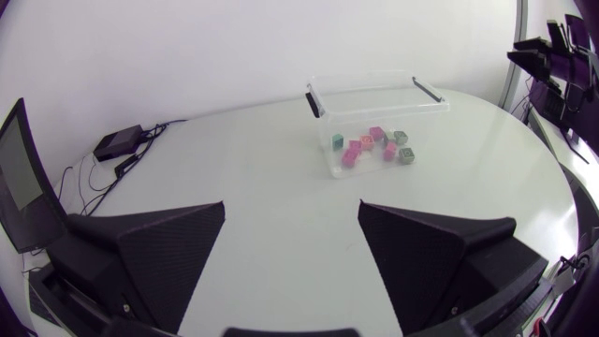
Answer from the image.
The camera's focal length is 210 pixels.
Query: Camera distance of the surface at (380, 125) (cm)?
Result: 35.9 cm
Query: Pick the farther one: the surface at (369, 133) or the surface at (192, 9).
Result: the surface at (192, 9)
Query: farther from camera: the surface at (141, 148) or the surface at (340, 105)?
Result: the surface at (141, 148)
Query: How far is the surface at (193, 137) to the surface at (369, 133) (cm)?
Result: 55.0 cm
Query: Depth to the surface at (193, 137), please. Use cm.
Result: 65.7 cm
